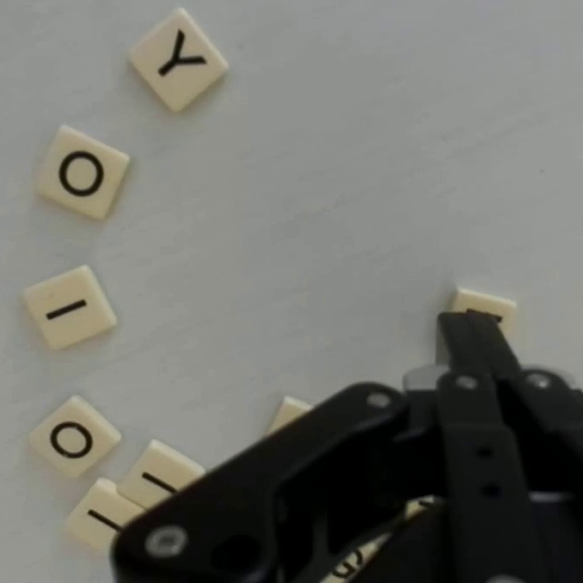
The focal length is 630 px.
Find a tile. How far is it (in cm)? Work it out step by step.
Position in the image: (178, 61)
Opposite edges: (149, 84), (206, 36)
Size in pixels = sqrt((206 - 149)**2 + (84 - 36)**2) = 75 px
True size ~ 1.9 cm
Depth = focal length * true size / size in pixels = 630 * 1.9 / 75 = 16.0 cm
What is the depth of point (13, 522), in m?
0.187
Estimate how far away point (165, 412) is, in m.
0.184
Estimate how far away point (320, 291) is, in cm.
18.1
